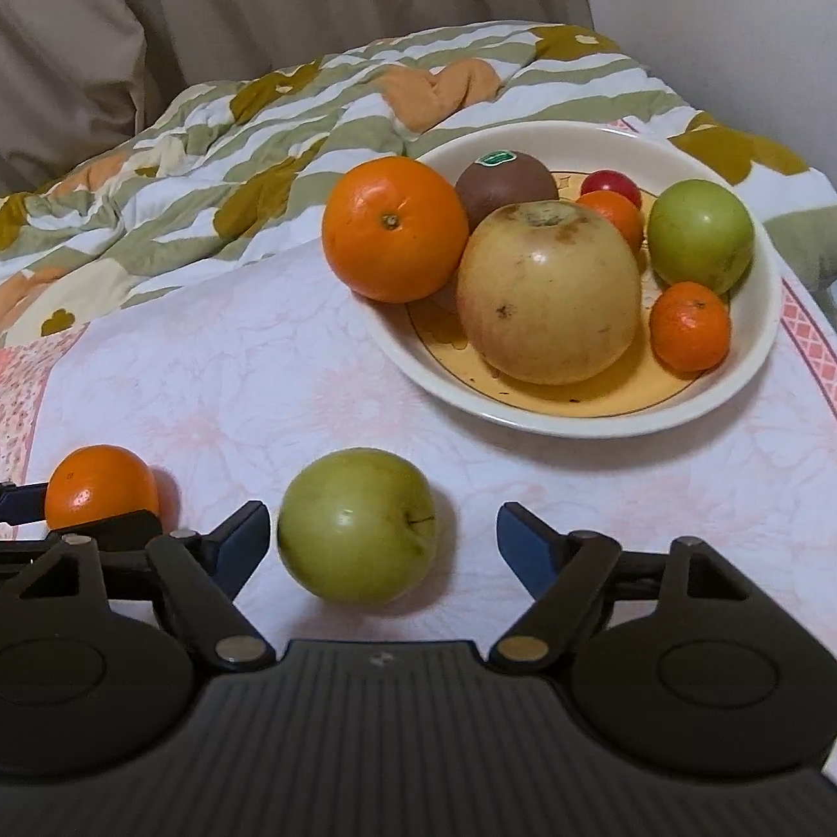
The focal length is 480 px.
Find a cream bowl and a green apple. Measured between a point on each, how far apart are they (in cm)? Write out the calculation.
Cream bowl: pixel (535, 420), depth ≈ 15.1 cm
Green apple: pixel (358, 525), depth ≈ 13.9 cm
Difference in the image plane ≈ 6.4 cm
Depth difference = 15.1 - 13.9 = 1.2 cm
Distance = √(difference in the image plane² + depth difference²) = √(6.4² + 1.2²) = 6.5 cm
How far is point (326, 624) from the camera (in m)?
0.17
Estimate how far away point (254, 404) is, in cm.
23.0
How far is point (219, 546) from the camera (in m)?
0.11
